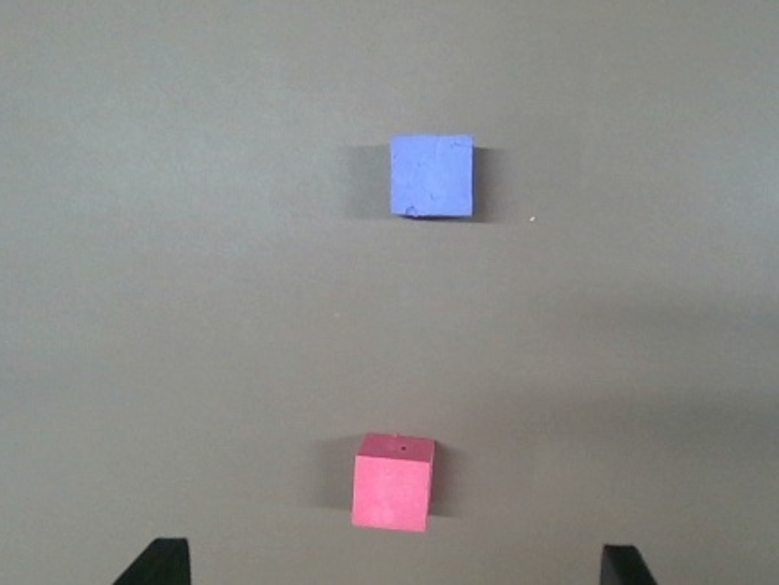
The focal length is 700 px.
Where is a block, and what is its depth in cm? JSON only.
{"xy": [431, 165], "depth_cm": 52.1}
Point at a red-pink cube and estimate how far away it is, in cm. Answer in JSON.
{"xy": [392, 465], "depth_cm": 55.2}
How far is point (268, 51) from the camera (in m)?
0.568
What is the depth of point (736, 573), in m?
0.612
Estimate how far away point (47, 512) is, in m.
0.634
